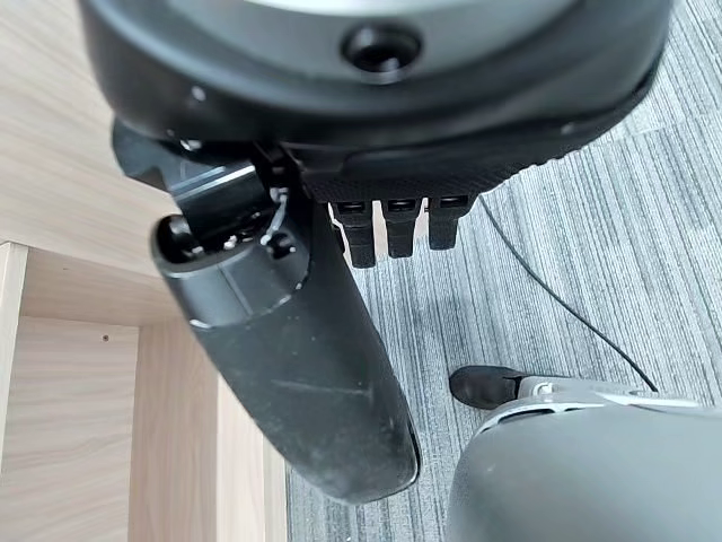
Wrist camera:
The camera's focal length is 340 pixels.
> How far is pixel (496, 239) from me, looking through this camera?
About 61.0 cm
> Please report the distance between the lens and pixel (59, 403).
About 57.4 cm
> Pixel (609, 464) nearer to the lens than pixel (254, 335)? True or false?
False
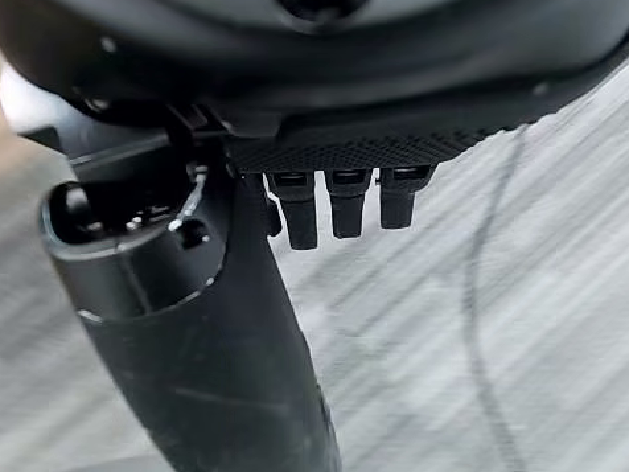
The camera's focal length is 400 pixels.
> How far is pixel (246, 304) from me, looking through this camera?
About 7.4 cm
> Please report the distance between the lens and pixel (553, 232).
About 60.8 cm
> Pixel (82, 351) nearer to the lens than pixel (77, 131)? True or false?
False
